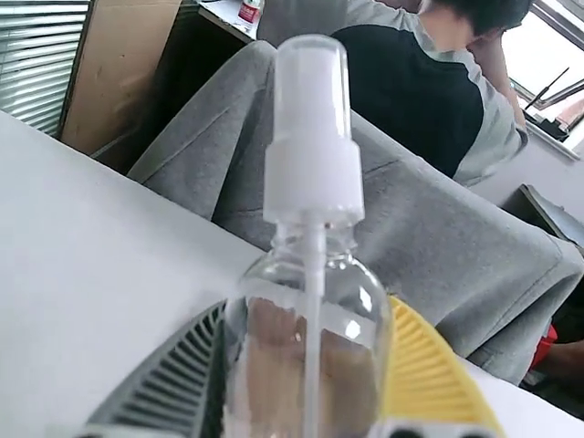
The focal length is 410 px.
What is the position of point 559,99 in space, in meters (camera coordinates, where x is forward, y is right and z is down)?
(2.300, 1.491, -0.692)

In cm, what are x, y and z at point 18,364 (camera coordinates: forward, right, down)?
(26.7, -17.7, 9.1)

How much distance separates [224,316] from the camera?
111mm

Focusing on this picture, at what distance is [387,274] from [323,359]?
0.448m

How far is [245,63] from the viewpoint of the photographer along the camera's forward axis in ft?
1.443

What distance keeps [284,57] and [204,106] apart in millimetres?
394

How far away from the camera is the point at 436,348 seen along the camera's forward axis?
0.095m

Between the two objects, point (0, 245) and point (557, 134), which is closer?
point (0, 245)

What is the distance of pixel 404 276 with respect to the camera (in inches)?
20.40

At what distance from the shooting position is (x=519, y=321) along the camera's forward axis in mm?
522

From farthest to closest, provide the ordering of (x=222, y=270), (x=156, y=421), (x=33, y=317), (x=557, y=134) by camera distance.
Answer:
(x=557, y=134), (x=222, y=270), (x=33, y=317), (x=156, y=421)

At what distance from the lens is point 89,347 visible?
29.6cm

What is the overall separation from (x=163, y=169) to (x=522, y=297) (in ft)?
1.530

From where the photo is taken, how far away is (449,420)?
7.9 centimetres

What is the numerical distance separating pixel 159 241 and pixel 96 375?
0.496ft

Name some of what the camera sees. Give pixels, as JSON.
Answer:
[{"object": "clear round plastic bottle", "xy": [306, 374]}]

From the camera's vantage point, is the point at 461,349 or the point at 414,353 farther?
the point at 461,349

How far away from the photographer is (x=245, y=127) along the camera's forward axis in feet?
1.553
